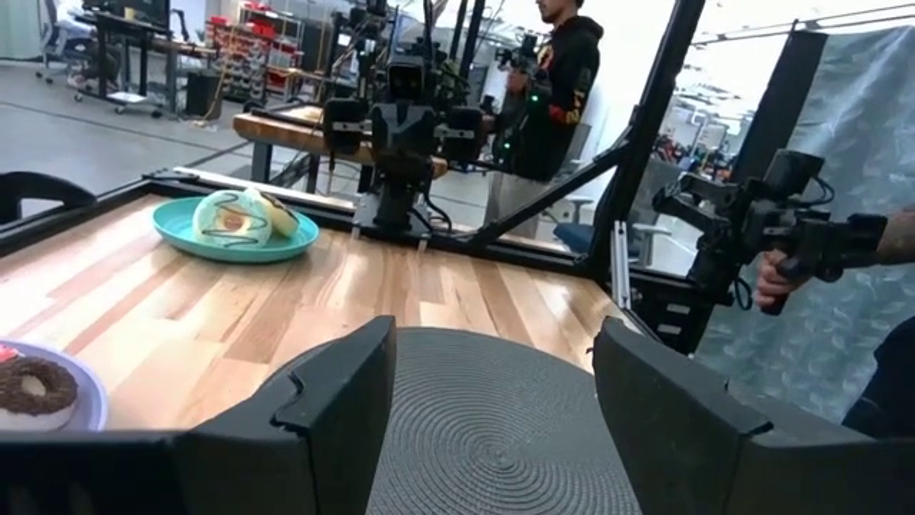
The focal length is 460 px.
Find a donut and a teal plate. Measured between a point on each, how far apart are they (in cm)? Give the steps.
Donut: at (233, 226), depth ≈ 55.0 cm
Teal plate: at (173, 216), depth ≈ 58.0 cm
Offset in the image plane ≈ 9.3 cm
Depth offset = 58.0 - 55.0 = 3.0 cm
Straight-line distance = √(offset in the image plane² + depth offset²) = √(9.3² + 3.0²) = 9.8 cm
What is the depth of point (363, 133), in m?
0.595
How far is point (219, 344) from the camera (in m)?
0.401
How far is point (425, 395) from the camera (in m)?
0.399
